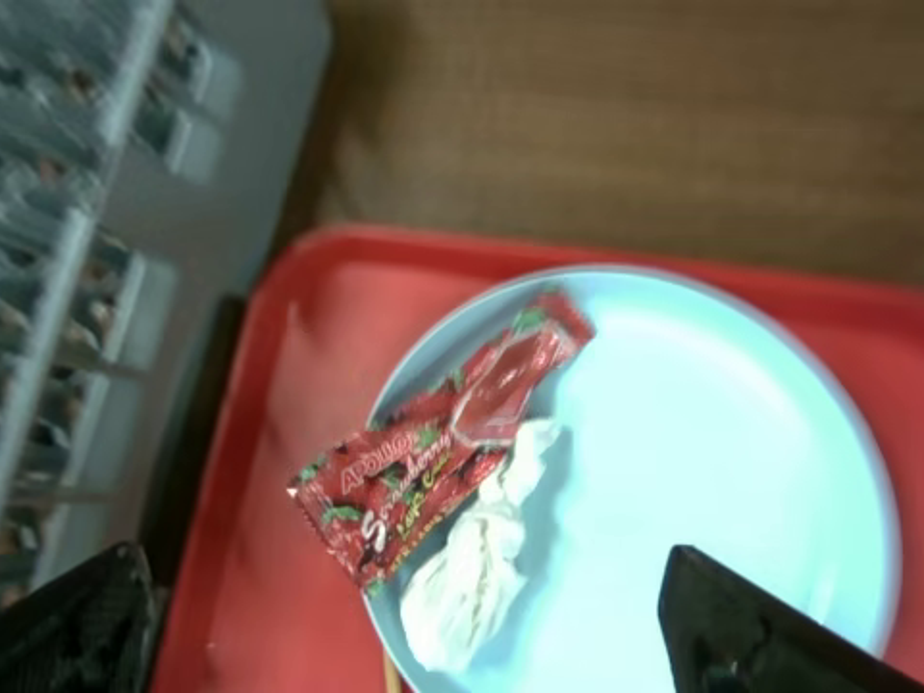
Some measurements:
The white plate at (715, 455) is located eighteen centimetres from the end effector's fingertips.
